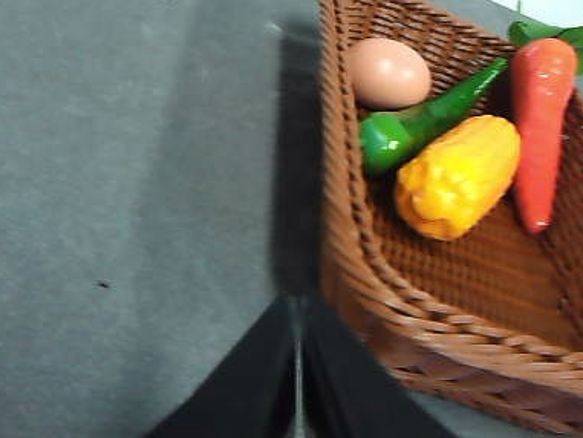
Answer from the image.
[request] Comparing the orange-yellow corn with the green pepper, which one lies closer to the fingertips of the gripper?
[reply] The orange-yellow corn.
[request] which way does the red-orange carrot need to move to get to the green pepper? left or right?
[reply] Left.
[request] Will moving the gripper forward by 3 inches undershoot the brown wicker basket located at (487, 284) at the fingertips? Answer yes or no.
[reply] Yes.
[request] Does shifting the gripper rightward move it toward the brown wicker basket located at (487, 284)? Answer yes or no.
[reply] Yes.
[request] is the green pepper down or up from the brown wicker basket located at (487, 284) in the photo? one word answer
[reply] Up.
